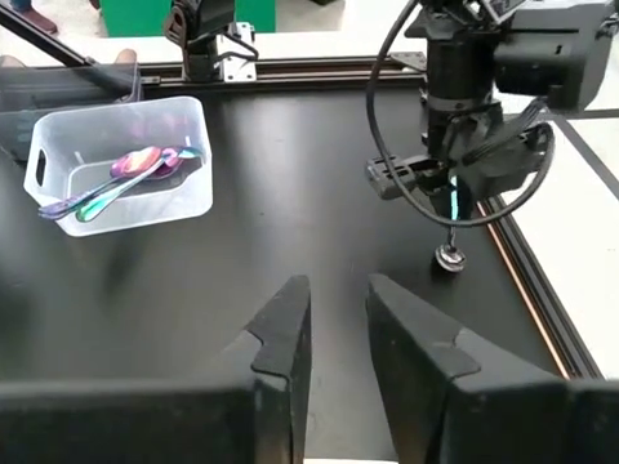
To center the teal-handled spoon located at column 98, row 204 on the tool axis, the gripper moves 21.6 centimetres to the left and 7.1 centimetres down.
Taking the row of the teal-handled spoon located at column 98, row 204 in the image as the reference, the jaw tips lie below it.
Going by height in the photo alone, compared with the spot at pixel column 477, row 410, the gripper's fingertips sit higher.
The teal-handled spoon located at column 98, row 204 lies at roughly 43.9 centimetres from the camera.
